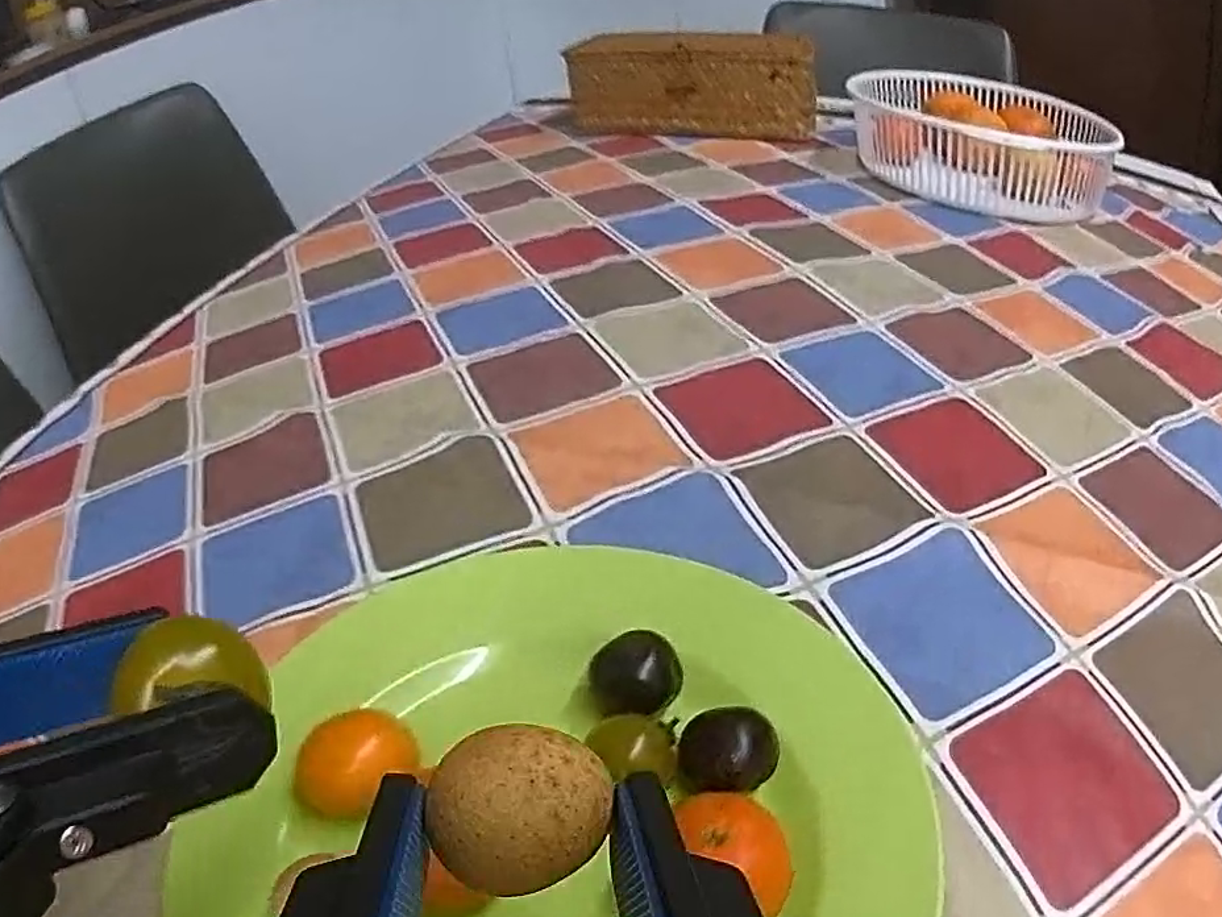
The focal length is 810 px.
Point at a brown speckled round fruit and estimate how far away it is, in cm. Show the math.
Pixel: (518, 810)
Edge pixels: (426, 815), (613, 804)
Size in pixels = √((613 − 426)² + (815 − 804)²) = 187 px
Actual size ≈ 2.7 cm
Distance = focal length × actual size / size in pixels = 810 × 2.7 / 187 = 11.7 cm
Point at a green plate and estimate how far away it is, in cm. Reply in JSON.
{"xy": [851, 712], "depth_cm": 22.4}
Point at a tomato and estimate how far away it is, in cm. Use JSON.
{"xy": [192, 662], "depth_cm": 12.8}
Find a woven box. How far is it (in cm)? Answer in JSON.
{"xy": [689, 86], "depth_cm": 68.5}
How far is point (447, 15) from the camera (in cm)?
141.3
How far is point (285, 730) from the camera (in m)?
0.252
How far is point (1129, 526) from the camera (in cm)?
27.8
